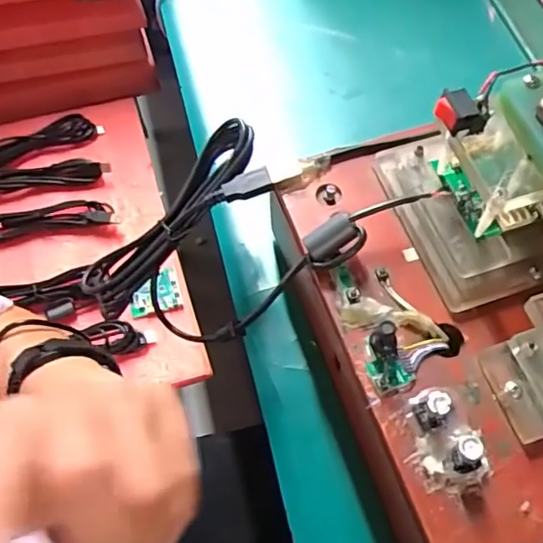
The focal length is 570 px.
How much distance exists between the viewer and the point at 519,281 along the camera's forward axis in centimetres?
31.2

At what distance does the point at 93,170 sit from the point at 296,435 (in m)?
0.53

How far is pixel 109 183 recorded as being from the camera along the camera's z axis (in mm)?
772

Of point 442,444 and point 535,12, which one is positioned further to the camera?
point 535,12

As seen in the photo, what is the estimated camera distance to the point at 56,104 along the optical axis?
845 millimetres

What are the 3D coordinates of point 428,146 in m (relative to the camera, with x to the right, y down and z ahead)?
(0.096, -0.076, 0.347)

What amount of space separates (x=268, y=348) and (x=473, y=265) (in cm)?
15.3

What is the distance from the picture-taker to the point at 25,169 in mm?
768

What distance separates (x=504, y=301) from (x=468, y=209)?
55mm

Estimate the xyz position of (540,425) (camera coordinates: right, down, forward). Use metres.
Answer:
(0.132, 0.076, 0.273)

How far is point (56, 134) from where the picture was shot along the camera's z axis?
0.79 m

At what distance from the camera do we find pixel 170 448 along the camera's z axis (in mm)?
197

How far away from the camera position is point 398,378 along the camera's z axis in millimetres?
293

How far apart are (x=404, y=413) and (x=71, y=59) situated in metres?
0.70

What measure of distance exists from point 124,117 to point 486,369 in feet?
2.27

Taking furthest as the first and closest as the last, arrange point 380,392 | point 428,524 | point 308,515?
point 308,515 > point 380,392 > point 428,524

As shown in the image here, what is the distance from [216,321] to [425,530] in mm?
1111

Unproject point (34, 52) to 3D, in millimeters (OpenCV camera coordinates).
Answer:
(-308, -285, 777)

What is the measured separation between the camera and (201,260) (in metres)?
1.34

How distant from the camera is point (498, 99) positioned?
0.30 meters

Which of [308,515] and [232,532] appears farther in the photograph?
[232,532]

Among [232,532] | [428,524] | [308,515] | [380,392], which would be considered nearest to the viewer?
[428,524]

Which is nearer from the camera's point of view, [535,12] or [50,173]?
[535,12]
